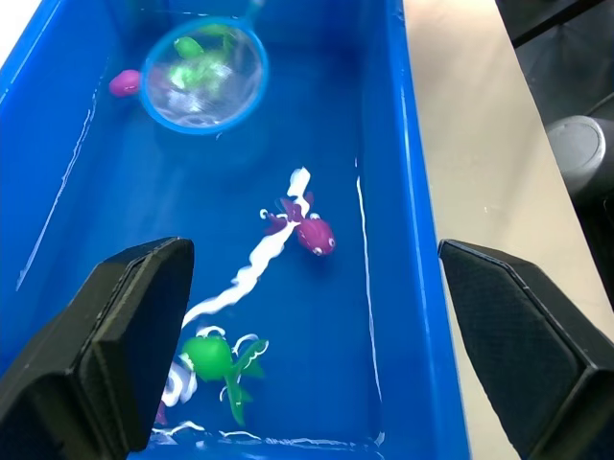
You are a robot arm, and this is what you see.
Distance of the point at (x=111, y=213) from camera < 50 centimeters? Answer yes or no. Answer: Yes.
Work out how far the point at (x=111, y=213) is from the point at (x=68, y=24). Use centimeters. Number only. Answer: 9.7
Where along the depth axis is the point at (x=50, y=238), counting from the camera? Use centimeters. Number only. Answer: 18.5
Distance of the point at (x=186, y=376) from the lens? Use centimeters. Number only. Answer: 16.0
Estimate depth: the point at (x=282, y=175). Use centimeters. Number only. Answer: 21.4
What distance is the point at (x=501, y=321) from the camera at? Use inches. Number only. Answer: 2.9
